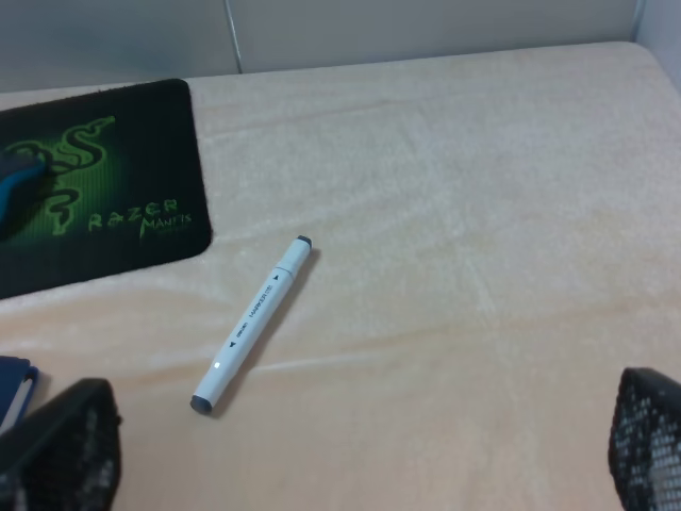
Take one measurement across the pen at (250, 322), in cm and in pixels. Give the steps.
True size: about 1.7 cm
Edge pixels: (241, 317), (263, 331)
Apparent size = sqrt((263 - 241)^2 + (331 - 317)^2) = 26 px
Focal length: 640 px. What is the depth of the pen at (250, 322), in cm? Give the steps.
Distance = focal length * true size / apparent size = 640 * 1.7 / 26 = 41.8 cm
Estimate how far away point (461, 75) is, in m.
0.62
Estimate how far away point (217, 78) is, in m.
0.64
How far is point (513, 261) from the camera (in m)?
0.47
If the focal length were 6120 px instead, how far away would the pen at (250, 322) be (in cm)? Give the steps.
Distance = focal length * true size / apparent size = 6120 * 1.7 / 26 = 400.2 cm
